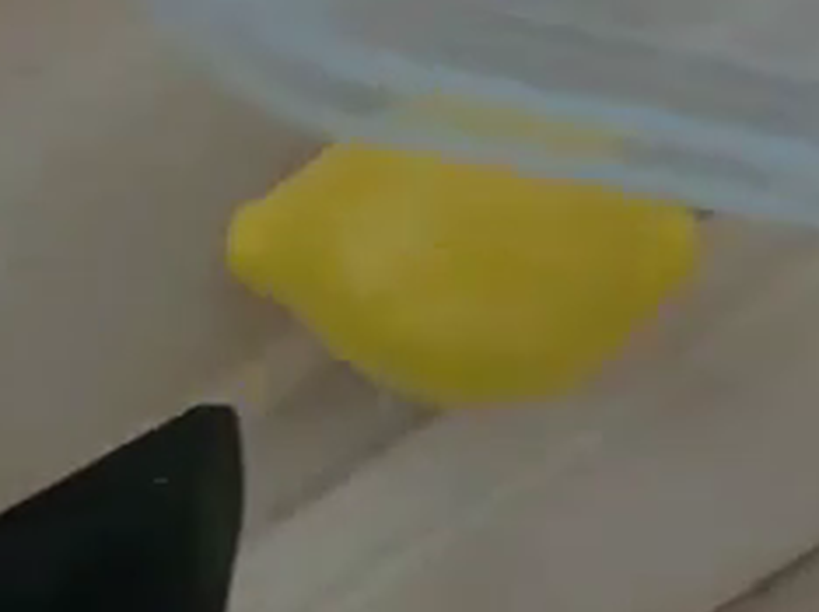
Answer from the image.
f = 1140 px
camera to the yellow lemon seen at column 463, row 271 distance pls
5.9 in
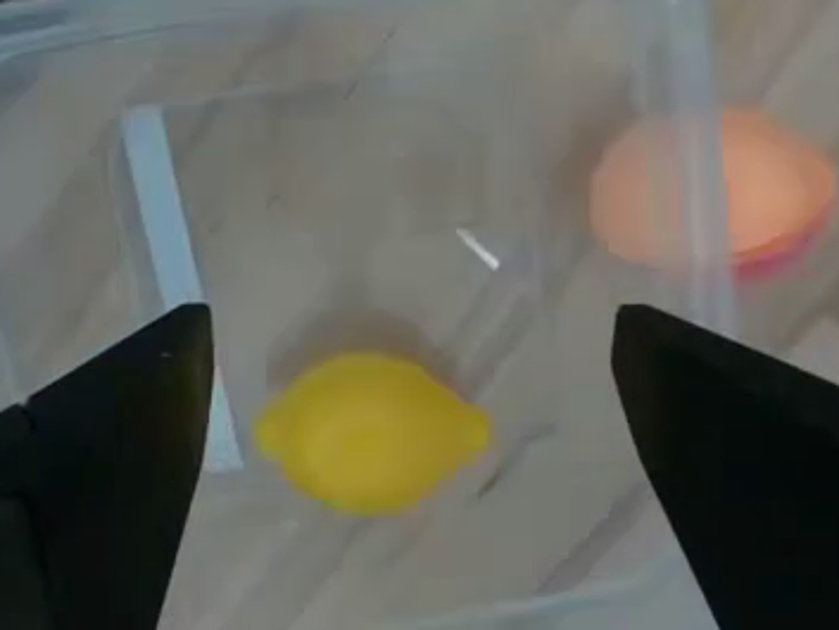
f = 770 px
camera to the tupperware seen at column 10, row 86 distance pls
8.6 in
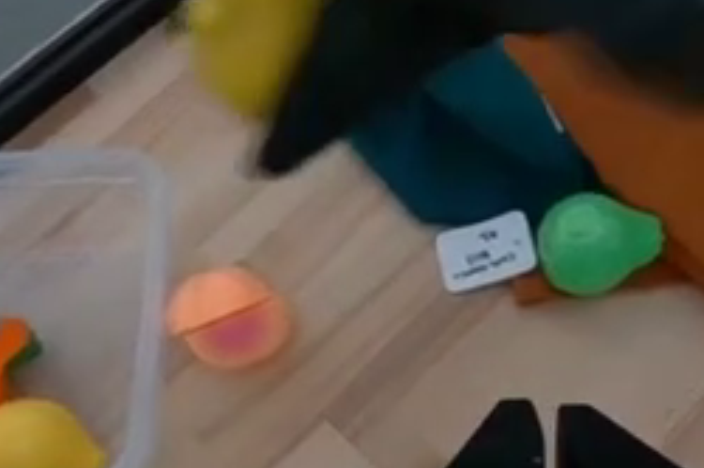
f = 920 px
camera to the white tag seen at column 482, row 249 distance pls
19.2 in
